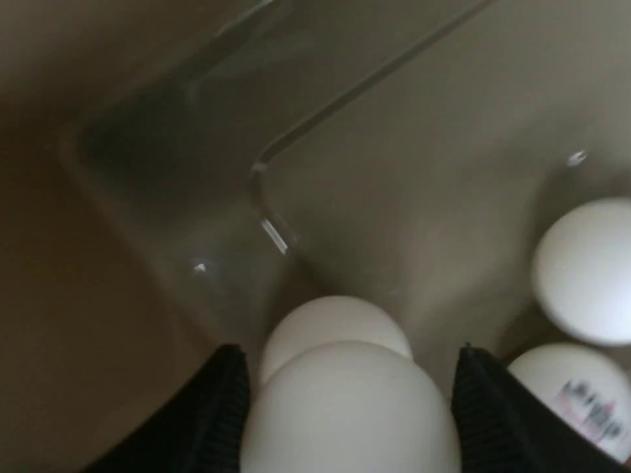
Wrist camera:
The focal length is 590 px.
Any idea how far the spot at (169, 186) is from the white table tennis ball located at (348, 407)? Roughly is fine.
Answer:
Approx. 8 cm
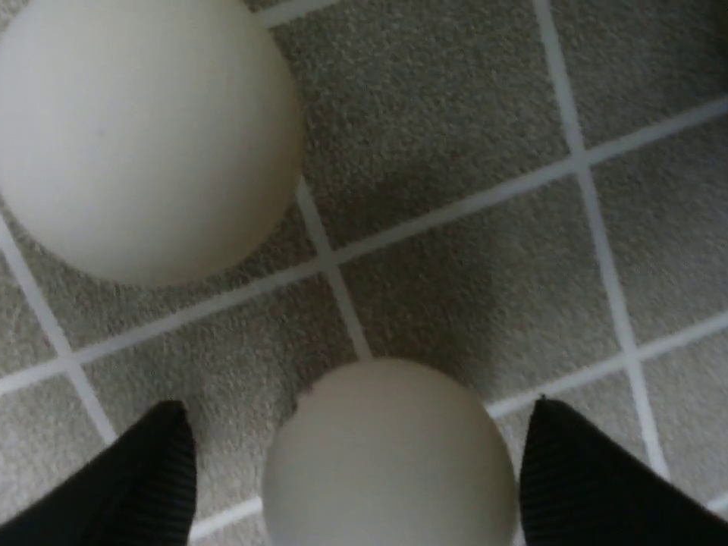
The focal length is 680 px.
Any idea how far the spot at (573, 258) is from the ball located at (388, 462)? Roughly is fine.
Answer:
Approx. 6 cm
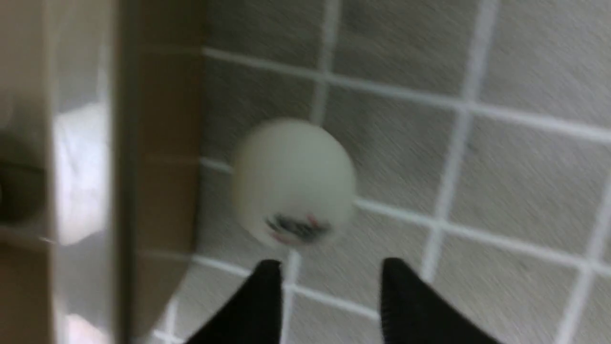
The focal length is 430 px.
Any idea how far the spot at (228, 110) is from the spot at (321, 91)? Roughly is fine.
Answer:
Approx. 4 cm
